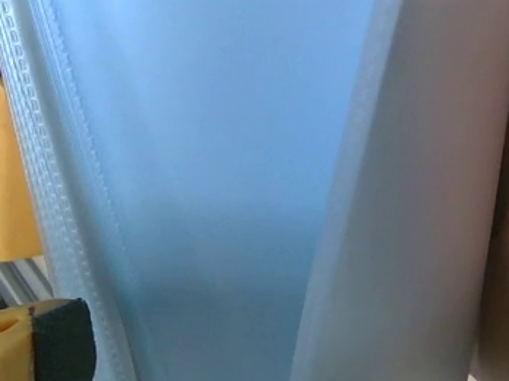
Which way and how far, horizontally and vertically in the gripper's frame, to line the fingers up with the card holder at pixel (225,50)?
left 0.014 meters / up 0.045 meters

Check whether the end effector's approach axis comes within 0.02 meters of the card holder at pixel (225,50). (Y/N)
N

